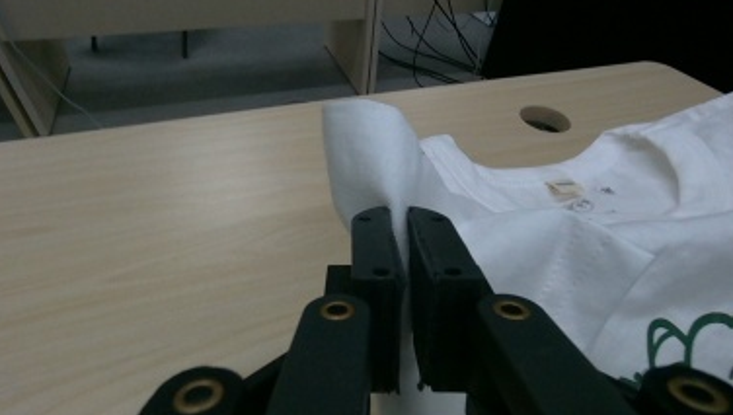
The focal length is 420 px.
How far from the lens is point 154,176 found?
31.9 centimetres

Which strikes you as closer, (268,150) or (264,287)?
(264,287)

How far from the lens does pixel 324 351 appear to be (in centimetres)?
6.1

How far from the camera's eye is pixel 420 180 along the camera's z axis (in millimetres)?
137

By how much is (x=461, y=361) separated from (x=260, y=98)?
1.84m

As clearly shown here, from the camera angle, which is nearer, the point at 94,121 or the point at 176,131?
the point at 176,131

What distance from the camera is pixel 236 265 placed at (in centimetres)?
26.4

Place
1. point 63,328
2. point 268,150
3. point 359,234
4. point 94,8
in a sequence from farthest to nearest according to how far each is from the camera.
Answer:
point 94,8 > point 268,150 > point 63,328 > point 359,234

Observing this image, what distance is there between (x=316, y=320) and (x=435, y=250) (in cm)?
3.0

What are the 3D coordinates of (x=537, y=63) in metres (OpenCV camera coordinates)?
(0.576, -0.487, 1.435)

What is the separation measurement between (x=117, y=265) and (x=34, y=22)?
1.41 m

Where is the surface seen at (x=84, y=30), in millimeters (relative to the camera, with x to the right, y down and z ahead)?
(-869, -547, 1291)

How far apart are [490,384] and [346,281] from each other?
34 millimetres

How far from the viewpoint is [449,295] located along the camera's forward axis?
0.08 metres

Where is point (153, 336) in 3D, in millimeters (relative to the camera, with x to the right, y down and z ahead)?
(-115, 69, 224)

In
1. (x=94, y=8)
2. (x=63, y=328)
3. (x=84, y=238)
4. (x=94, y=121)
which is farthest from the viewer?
(x=94, y=121)

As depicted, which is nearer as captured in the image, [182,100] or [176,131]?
[176,131]

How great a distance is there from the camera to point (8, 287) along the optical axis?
23.9 centimetres

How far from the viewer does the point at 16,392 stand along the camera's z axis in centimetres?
19.8

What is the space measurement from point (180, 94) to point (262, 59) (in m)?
0.47

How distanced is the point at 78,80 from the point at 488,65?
1.70 metres

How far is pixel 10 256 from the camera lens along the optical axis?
254 mm

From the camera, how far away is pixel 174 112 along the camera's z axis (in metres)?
1.66
